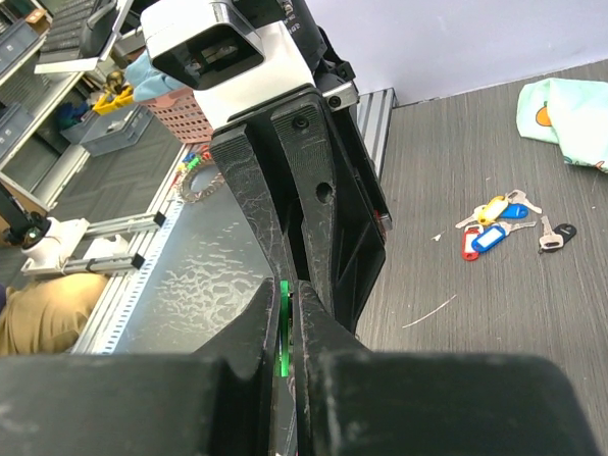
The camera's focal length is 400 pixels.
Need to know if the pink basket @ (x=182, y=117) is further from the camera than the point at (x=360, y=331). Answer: Yes.
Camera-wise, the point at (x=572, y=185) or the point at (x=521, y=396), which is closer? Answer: The point at (x=521, y=396).
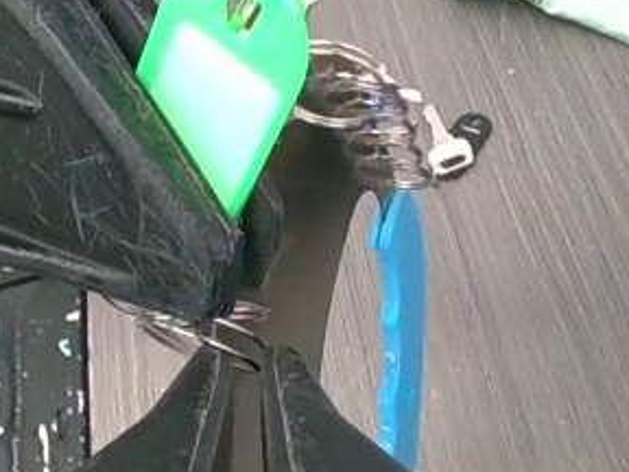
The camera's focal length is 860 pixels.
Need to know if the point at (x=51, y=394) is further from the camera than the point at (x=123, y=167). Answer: Yes.
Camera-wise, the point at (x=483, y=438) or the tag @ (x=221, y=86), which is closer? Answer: The tag @ (x=221, y=86).
